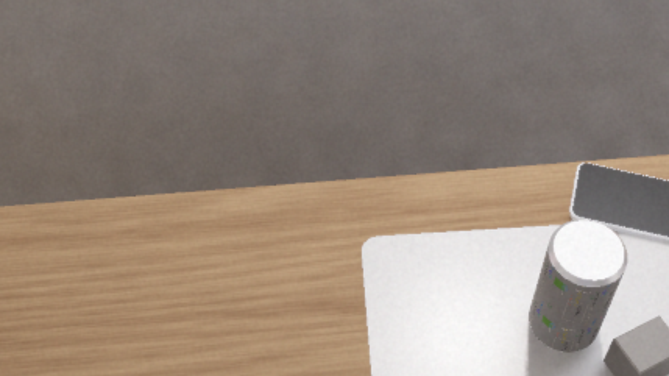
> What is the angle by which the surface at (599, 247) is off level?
0°
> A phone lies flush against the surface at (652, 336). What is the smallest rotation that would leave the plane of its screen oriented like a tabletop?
0°
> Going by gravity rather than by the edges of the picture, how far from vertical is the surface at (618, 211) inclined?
90°
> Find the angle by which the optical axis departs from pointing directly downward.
37°
